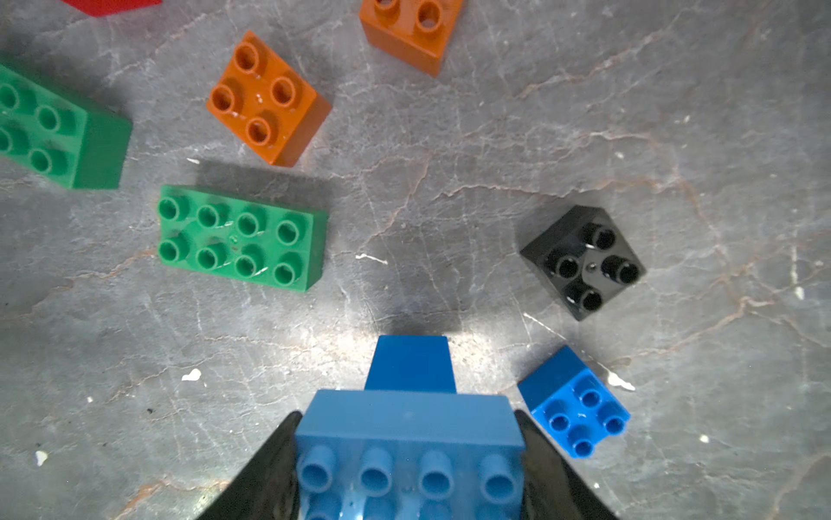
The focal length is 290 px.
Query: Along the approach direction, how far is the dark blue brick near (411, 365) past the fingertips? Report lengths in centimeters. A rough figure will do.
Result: 2 cm
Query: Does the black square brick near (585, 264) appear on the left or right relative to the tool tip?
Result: right
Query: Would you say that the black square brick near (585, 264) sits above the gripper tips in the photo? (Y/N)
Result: Y
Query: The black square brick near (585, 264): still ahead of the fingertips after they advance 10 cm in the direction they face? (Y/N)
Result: N
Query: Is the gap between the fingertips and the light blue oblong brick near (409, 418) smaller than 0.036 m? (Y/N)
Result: Y
